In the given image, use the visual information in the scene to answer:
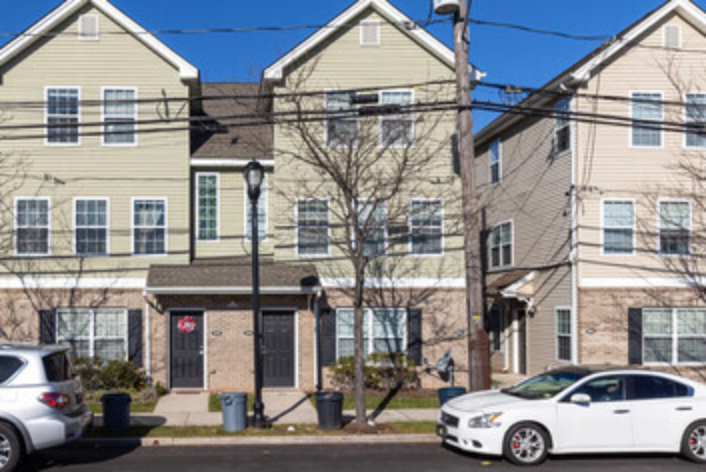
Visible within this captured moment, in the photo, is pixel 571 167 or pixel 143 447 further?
pixel 571 167

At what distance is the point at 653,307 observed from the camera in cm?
2330

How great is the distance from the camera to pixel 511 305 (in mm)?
27725

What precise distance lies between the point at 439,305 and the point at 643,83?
8260 mm

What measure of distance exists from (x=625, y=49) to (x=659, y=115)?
2.05 meters

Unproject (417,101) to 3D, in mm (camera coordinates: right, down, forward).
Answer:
(1704, -3669, 22352)

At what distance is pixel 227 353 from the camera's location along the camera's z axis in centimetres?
2156

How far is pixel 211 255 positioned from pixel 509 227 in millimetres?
10506

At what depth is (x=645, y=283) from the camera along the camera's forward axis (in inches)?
917

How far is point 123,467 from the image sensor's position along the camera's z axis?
488 inches

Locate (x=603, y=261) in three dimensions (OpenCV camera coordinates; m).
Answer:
(6.59, 0.61, 23.13)

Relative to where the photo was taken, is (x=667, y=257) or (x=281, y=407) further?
(x=667, y=257)

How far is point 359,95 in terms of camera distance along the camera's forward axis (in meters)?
22.4

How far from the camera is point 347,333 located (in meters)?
22.4

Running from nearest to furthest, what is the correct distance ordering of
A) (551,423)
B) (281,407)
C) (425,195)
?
(551,423)
(281,407)
(425,195)

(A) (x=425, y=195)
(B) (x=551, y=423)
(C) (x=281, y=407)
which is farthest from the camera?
(A) (x=425, y=195)

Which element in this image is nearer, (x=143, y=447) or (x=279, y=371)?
(x=143, y=447)

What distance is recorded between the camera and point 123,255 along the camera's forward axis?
21360 mm

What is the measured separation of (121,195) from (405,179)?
752 cm

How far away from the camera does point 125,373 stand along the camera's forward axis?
2014 centimetres

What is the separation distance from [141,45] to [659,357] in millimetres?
16274

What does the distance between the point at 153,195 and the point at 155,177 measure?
49 cm

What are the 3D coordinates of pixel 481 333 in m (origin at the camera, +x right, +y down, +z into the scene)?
(2.32, 1.77, 15.81)
